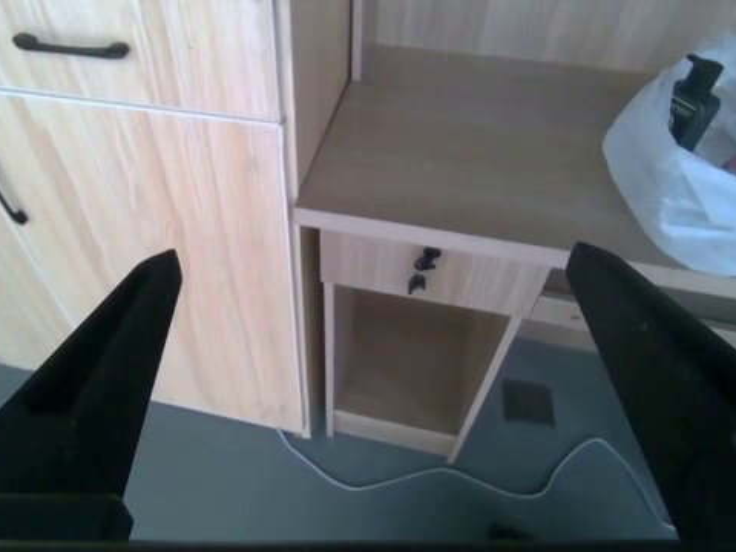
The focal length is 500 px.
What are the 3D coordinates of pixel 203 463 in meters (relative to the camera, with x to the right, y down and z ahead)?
(-0.342, 0.390, 1.008)

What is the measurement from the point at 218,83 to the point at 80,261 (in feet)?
1.298

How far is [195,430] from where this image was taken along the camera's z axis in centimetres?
104.7

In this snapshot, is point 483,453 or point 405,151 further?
point 483,453

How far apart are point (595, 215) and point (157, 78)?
1.680 feet

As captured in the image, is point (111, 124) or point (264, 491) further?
point (264, 491)

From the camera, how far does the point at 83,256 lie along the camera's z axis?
704 mm

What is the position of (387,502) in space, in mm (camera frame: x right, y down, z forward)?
(36, 451, 1000)

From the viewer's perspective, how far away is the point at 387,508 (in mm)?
993

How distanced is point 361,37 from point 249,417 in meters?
0.716

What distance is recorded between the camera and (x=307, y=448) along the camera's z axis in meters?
1.049

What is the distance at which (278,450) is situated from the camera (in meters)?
1.040

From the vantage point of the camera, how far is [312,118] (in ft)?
1.969

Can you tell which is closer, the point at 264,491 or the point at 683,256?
the point at 683,256

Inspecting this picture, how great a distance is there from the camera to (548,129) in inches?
28.58

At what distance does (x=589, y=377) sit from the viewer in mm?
1193

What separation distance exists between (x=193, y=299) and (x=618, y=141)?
60.4 centimetres

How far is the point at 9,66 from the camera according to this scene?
0.504 metres

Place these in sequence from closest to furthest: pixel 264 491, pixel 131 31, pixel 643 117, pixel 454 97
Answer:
pixel 131 31
pixel 643 117
pixel 454 97
pixel 264 491

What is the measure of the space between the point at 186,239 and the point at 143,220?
0.060 meters

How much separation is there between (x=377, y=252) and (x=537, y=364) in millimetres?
728

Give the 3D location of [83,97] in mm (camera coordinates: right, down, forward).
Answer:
(-307, -193, 518)

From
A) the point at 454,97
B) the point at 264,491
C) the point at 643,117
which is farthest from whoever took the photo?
the point at 264,491
